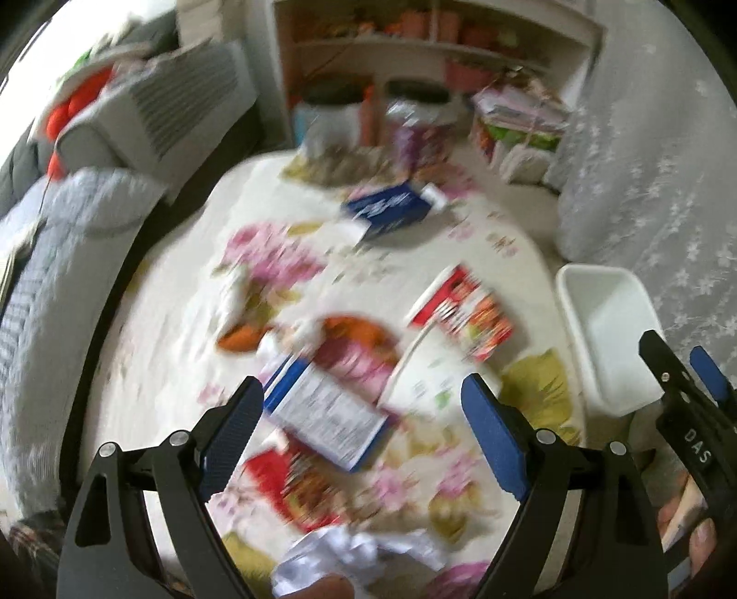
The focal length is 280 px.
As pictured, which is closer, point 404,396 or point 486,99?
point 404,396

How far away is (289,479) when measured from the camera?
0.557 ft

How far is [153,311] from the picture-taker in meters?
0.299

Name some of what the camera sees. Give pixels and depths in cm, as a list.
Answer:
- blue-and-white carton (327,414): 21.4 cm
- floral bedspread (184,360): 26.5 cm

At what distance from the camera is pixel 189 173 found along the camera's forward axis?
568 millimetres

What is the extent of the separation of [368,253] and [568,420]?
29.9 centimetres

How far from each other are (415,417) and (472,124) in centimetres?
122.8

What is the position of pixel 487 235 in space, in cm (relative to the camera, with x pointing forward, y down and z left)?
(35.4, -9.4, -16.9)

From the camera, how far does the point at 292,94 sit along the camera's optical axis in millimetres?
697

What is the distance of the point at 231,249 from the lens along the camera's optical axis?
0.348m

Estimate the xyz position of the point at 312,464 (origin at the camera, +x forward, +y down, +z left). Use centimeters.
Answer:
(19.9, 12.8, 4.0)

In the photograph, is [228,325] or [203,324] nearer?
[228,325]

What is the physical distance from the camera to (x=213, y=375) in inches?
10.12

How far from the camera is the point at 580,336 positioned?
266 millimetres

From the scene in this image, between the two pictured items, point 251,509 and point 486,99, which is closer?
point 251,509

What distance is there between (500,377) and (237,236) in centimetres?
36.9

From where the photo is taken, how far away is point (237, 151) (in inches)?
32.42

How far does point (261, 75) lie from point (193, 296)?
101.4 cm
